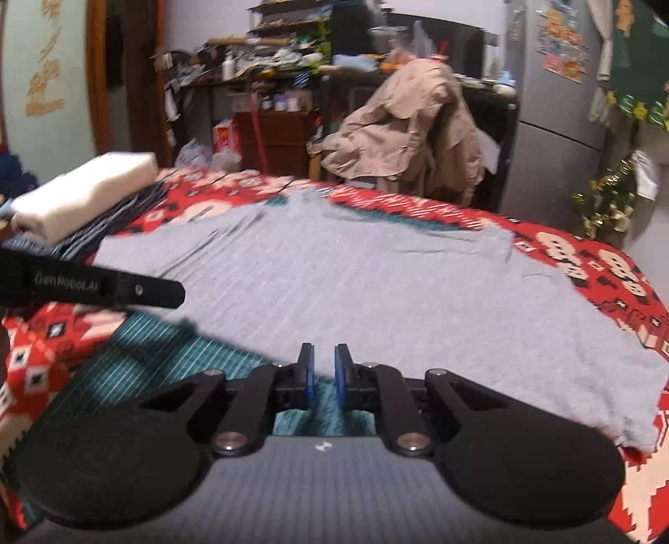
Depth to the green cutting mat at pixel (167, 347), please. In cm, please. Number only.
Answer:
19.6
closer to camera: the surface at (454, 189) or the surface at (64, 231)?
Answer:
surface at (64, 231)
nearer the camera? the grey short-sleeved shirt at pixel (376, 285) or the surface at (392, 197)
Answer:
grey short-sleeved shirt at pixel (376, 285)
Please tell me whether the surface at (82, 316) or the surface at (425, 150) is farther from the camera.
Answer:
surface at (425, 150)
